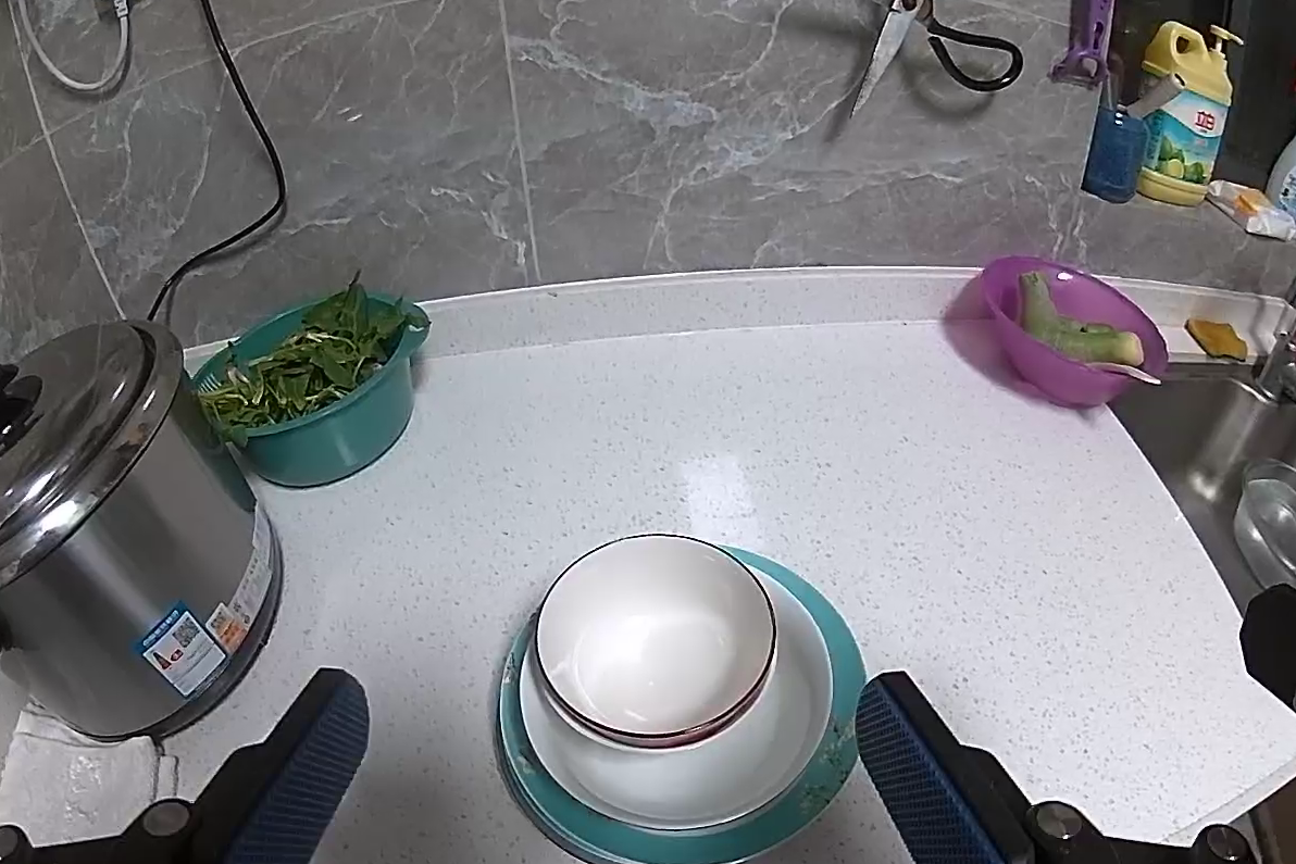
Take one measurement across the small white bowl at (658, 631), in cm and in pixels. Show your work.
Real size: about 11.3 cm
Edge pixels: (539, 610), (770, 668)
Size in the image = sqrt((770 - 539)^2 + (668 - 610)^2) = 238 px
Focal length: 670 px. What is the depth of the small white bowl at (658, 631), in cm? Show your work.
Distance from the camera = focal length * real size / size in the image = 670 * 11.3 / 238 = 31.8 cm
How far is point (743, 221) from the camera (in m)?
0.562
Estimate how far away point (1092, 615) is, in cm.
38.3
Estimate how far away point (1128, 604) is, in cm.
38.3
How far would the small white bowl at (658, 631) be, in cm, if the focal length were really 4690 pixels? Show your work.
Distance from the camera = focal length * real size / size in the image = 4690 * 11.3 / 238 = 222.7 cm
